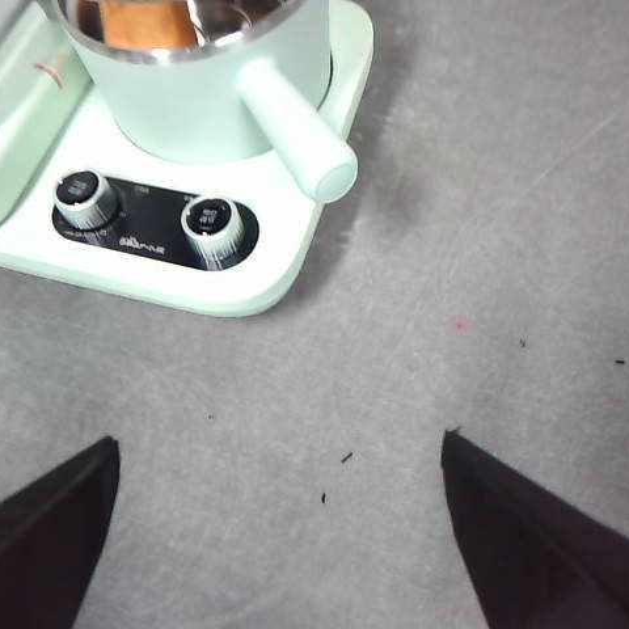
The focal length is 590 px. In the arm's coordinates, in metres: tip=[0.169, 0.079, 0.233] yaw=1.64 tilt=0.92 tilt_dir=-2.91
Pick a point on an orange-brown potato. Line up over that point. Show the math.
Orange-brown potato: at (143, 20)
Going straight down, the gripper lands at: (358, 581)
Gap right in the image ≈ -0.091 m
Gap up in the image ≈ 0.267 m
Image right, in the arm's axes = (cos(yaw), sin(yaw)) = (cos(1.64), sin(1.64)) = (-0.069, 0.998)
Image up, in the arm's axes = (-sin(yaw), cos(yaw)) = (-0.998, -0.069)
Move = gap right × image right + gap up × image up = -0.091 × (-0.069, 0.998) + 0.267 × (-0.998, -0.069) = (-0.260, -0.109) m
Goal = tip + move = (0.169, 0.079) + (-0.260, -0.109) = (-0.091, -0.030) m
Distance to move = √((-0.260)² + (-0.109)²) = 0.282 m
Lined up already (within 0.02 m)? 0.282 ≥ 0.02, so no
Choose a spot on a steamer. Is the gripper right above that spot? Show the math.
Steamer: at (207, 97)
Going straight down, the gripper lands at: (358, 581)
Gap right in the image ≈ -0.058 m
Gap up in the image ≈ 0.227 m
Image right, in the arm's axes = (cos(yaw), sin(yaw)) = (cos(1.64), sin(1.64)) = (-0.069, 0.998)
Image up, in the arm's axes = (-sin(yaw), cos(yaw)) = (-0.998, -0.069)
Move = gap right × image right + gap up × image up = -0.058 × (-0.069, 0.998) + 0.227 × (-0.998, -0.069) = (-0.223, -0.074) m
Goal = tip + move = (0.169, 0.079) + (-0.223, -0.074) = (-0.054, 0.005) m
Distance to move = √((-0.223)² + (-0.074)²) = 0.235 m
Lined up (within 0.02 m)? 0.235 ≥ 0.02, so no
